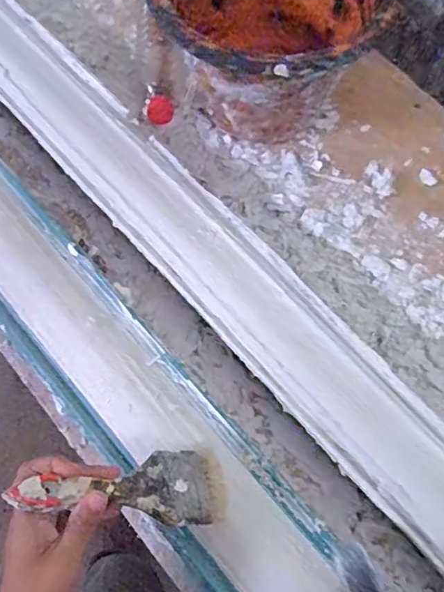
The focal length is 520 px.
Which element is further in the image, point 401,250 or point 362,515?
point 401,250

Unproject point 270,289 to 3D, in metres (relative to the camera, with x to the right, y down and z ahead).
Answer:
(0.047, -0.005, 0.514)

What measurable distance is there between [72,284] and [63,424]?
0.474ft

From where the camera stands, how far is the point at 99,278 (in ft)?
1.72

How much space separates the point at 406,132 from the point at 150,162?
329 millimetres

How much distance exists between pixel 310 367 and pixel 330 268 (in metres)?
0.14

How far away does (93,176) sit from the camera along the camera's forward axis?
0.57 metres

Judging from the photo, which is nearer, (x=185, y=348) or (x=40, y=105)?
(x=185, y=348)

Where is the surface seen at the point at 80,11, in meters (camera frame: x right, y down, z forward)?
(-0.191, -0.379, 0.744)

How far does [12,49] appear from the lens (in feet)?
2.10

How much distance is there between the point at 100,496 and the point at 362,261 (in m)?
0.39

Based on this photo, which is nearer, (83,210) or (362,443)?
(362,443)

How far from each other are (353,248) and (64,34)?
47.2cm

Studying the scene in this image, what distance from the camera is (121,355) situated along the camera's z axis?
19.02 inches

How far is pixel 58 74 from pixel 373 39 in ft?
2.94

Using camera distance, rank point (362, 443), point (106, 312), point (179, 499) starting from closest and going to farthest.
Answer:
point (179, 499) → point (362, 443) → point (106, 312)

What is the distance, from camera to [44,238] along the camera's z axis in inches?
21.02

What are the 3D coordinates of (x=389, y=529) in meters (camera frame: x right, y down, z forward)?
(0.157, 0.219, 0.471)

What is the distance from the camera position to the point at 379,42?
1.27 metres

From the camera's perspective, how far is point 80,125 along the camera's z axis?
1.964ft

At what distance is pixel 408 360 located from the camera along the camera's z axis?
1.770ft

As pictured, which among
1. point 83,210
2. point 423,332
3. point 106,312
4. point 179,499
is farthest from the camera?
point 83,210

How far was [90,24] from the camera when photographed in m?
0.73
